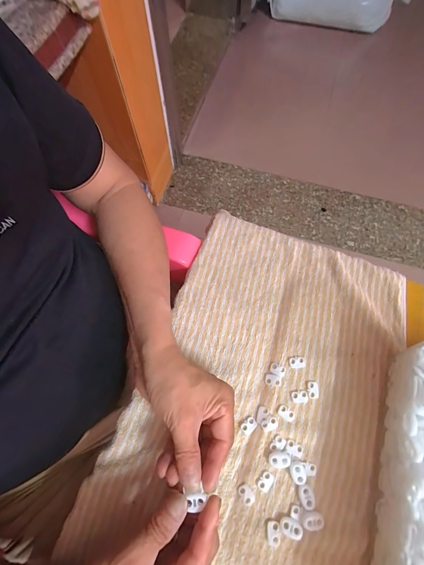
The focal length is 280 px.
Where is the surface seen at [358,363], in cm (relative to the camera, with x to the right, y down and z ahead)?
(18.2, 10.1, 34.3)

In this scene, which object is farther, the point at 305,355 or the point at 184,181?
the point at 184,181

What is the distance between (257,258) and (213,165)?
2.551 feet

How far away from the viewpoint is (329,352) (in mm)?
343

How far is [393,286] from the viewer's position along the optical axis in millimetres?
366

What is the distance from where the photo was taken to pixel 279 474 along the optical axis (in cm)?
29.4

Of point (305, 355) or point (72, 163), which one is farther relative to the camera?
point (305, 355)

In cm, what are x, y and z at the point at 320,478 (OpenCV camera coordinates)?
(11.5, 20.9, 29.4)

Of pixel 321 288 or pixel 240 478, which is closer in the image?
pixel 240 478

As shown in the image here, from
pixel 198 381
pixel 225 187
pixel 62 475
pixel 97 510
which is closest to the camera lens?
pixel 198 381

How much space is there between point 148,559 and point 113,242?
288mm

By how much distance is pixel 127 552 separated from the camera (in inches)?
8.31

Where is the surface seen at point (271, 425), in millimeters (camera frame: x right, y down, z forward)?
(66, 159, 308)

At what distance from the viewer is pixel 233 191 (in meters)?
1.024

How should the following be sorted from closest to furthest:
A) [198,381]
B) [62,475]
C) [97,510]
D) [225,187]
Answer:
[198,381], [97,510], [62,475], [225,187]

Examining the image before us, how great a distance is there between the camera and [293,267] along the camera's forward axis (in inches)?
14.99

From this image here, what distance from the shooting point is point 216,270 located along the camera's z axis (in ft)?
1.233

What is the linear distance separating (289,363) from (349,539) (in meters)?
0.178

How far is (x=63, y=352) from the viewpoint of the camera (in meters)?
0.271

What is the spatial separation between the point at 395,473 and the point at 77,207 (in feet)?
1.474

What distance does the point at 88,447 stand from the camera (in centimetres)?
36.0

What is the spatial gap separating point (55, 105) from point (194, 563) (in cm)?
41.4

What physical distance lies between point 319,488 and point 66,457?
0.970ft
